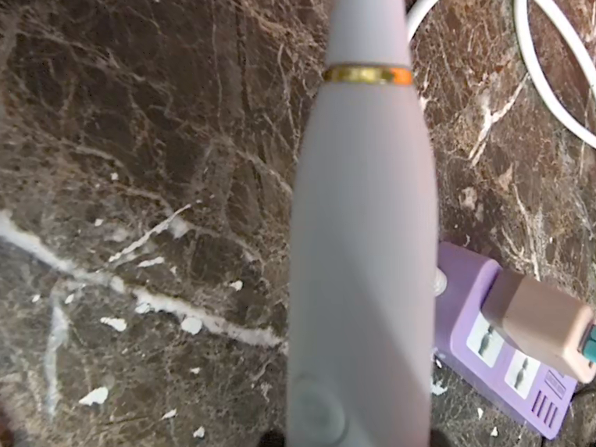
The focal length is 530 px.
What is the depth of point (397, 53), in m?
0.078
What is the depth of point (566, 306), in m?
0.234
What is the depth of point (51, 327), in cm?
16.0
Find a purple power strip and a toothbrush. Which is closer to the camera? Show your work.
Purple power strip: pixel (531, 391), depth ≈ 31.0 cm
Toothbrush: pixel (364, 227), depth ≈ 7.3 cm
Compare the depths: 7.3 < 31.0
Closer to the camera: toothbrush
